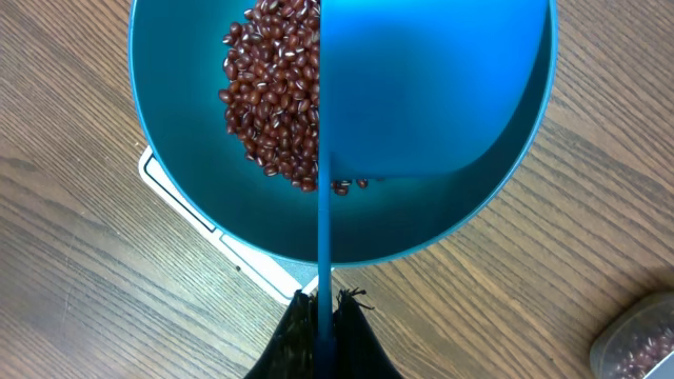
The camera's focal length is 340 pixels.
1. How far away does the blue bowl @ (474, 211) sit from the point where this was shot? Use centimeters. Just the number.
13.1
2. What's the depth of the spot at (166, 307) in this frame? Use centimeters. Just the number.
27.2
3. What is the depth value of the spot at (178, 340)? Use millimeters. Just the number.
275
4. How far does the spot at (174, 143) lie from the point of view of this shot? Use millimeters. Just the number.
154
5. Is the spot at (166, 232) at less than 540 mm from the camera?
yes
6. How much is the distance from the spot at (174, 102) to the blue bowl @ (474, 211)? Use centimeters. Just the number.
14.2
